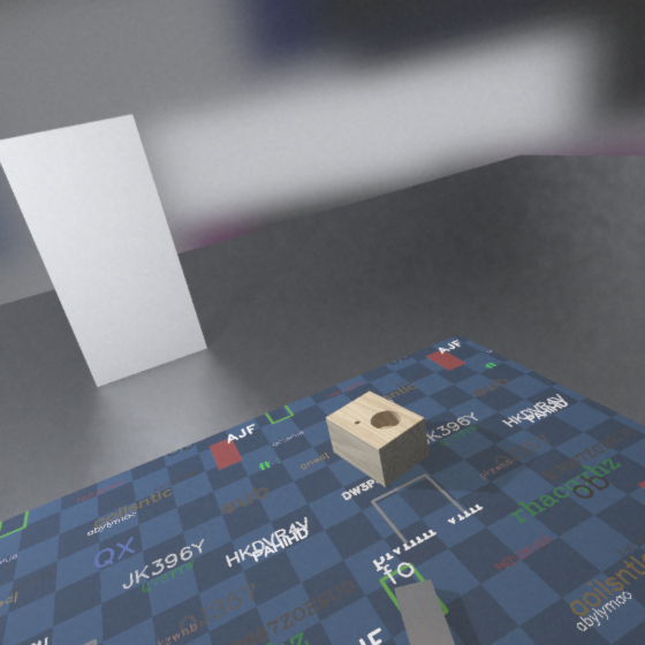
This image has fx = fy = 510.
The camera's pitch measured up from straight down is 67 deg.
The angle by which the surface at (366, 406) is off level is 0 deg.
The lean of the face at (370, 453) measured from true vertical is 1 deg.
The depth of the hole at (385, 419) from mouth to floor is 0.8 in.
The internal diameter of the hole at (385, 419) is 1.4 in.
